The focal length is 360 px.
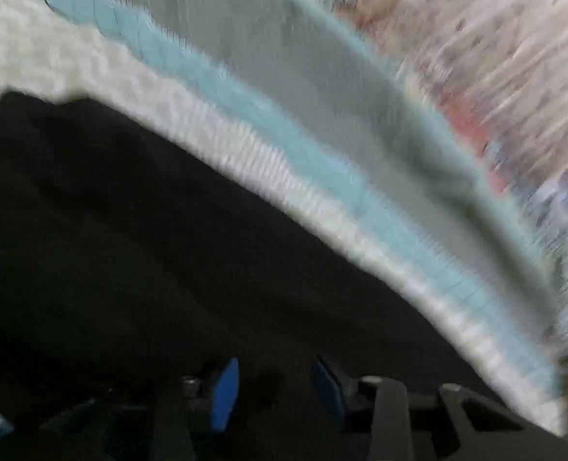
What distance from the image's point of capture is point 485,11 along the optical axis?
92.7 cm

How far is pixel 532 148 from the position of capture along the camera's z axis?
1.20 m

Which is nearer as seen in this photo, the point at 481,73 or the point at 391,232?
the point at 391,232

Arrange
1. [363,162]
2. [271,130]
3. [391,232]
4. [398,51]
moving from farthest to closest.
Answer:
[398,51], [363,162], [391,232], [271,130]

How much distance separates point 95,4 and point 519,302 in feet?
3.08

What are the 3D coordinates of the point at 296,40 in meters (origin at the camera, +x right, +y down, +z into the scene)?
(0.020, -0.299, 0.509)

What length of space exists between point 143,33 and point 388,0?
2.523 ft

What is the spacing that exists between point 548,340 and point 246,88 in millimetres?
925

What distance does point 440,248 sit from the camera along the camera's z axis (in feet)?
1.71

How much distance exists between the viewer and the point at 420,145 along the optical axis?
58.0 centimetres

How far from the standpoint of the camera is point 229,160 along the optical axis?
300 mm

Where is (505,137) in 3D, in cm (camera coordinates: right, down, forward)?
(87.5, -40.1, 121.7)

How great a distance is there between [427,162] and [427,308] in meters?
0.30

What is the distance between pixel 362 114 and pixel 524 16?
38.37 inches

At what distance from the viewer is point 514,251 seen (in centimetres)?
66.0

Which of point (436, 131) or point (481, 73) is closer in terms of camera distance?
point (436, 131)

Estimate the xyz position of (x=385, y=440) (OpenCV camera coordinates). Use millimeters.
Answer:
(22, 43, 64)

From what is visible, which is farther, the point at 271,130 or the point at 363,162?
the point at 363,162

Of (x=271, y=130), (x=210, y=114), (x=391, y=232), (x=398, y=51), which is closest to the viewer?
(x=210, y=114)

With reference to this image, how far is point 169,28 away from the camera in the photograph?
390mm

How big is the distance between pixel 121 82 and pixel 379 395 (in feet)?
1.00

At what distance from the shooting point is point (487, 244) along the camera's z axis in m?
0.64

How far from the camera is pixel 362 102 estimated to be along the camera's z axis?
546 mm
